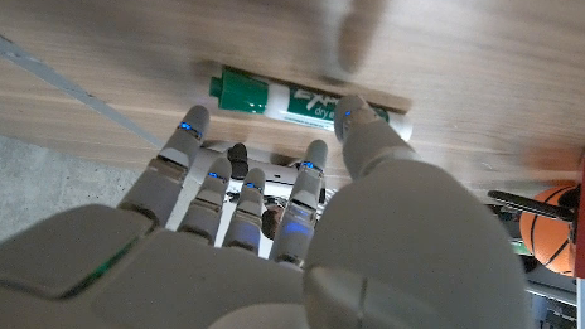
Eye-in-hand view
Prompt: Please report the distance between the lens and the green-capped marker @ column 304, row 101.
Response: around 5.9 inches

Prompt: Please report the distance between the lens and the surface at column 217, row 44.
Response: around 4.9 inches

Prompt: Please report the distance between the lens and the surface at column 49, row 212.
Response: around 18.7 inches

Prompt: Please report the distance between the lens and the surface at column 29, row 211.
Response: around 17.0 inches

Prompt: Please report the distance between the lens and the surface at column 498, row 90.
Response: around 5.6 inches

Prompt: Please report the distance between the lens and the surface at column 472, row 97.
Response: around 6.0 inches

